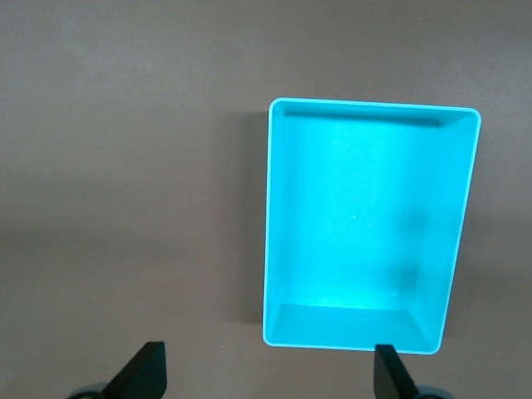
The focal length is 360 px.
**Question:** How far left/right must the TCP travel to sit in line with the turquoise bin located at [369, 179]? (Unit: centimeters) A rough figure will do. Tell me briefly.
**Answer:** Probably 12 centimetres to the right.

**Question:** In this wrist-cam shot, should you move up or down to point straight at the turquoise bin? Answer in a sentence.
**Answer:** The gripper should go up.

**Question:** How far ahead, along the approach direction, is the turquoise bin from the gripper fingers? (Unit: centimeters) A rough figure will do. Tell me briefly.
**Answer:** 37 centimetres more.

